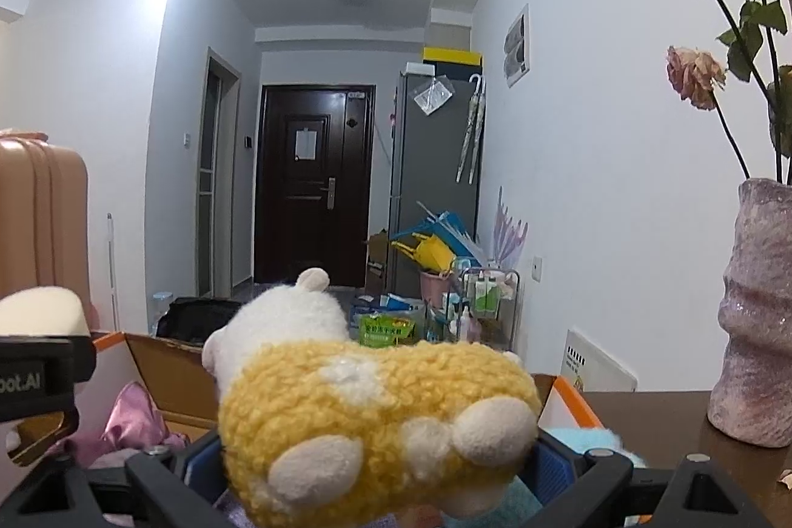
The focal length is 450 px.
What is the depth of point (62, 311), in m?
0.153
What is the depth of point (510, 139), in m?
2.023
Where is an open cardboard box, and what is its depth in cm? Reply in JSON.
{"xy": [173, 367], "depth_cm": 31.5}
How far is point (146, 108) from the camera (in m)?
2.164
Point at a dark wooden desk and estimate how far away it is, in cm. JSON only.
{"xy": [743, 464], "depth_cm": 27.6}
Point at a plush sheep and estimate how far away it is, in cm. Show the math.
Position in the image: (378, 421)
Opposite edges: (219, 433), (517, 361)
Size in pixels = √((517 - 219)² + (433 - 361)²) = 307 px
Physical size ≈ 8.2 cm
Depth = focal length · physical size / size in pixels = 450 · 8.2 / 307 = 12.0 cm
